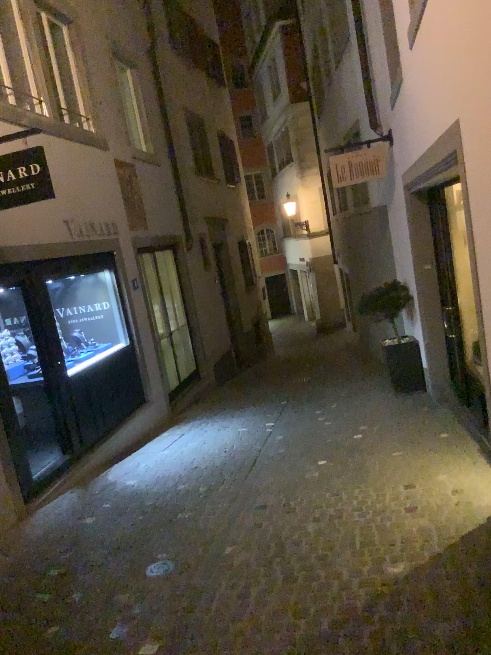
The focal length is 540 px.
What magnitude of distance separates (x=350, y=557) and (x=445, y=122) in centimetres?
242

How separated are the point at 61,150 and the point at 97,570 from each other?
3121 millimetres

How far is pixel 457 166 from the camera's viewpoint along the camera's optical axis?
2996mm

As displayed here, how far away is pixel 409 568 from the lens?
2816 millimetres

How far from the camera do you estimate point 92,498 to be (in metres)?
4.69

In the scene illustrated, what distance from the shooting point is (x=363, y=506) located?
3717 millimetres

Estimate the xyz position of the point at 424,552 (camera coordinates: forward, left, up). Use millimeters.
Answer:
(2938, -972, -1253)

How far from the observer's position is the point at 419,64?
3523 millimetres

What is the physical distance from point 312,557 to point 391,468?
142cm

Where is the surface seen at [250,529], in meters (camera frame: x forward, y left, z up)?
(3.69, -0.04, -1.42)

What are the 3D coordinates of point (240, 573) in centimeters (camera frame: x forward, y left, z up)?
(311, 2, -144)

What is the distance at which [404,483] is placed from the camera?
13.0ft

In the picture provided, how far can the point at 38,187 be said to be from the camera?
4117mm

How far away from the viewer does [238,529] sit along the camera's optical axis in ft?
12.2

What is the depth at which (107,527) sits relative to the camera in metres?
4.03
